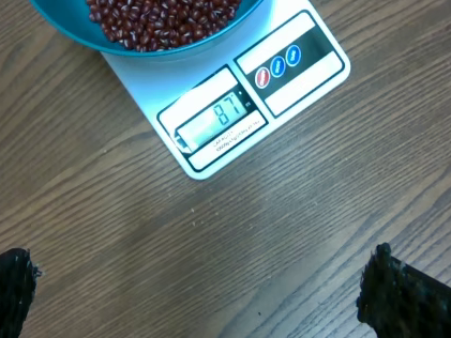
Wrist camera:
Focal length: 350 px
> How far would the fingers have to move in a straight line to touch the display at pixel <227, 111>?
roughly 18.3 centimetres
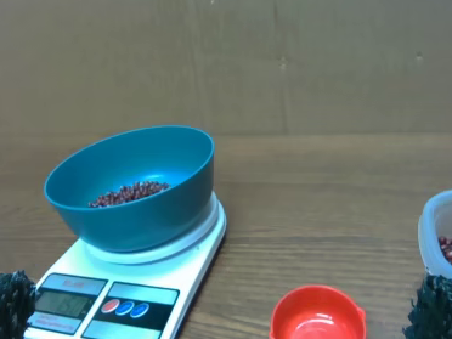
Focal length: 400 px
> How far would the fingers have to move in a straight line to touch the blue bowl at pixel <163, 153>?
roughly 38.0 centimetres
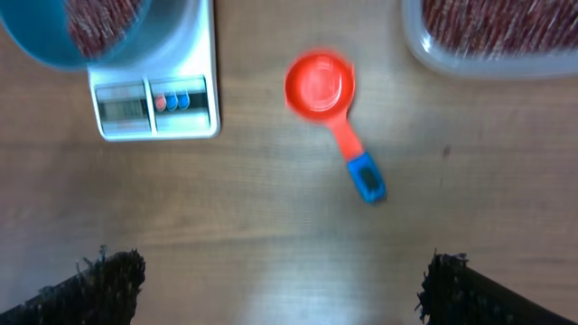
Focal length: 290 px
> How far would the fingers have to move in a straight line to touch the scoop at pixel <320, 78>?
roughly 21.5 centimetres
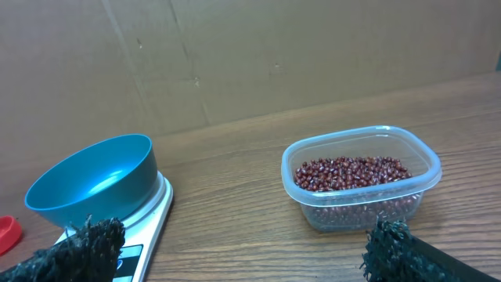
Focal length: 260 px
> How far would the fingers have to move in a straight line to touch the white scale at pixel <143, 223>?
roughly 29.8 centimetres
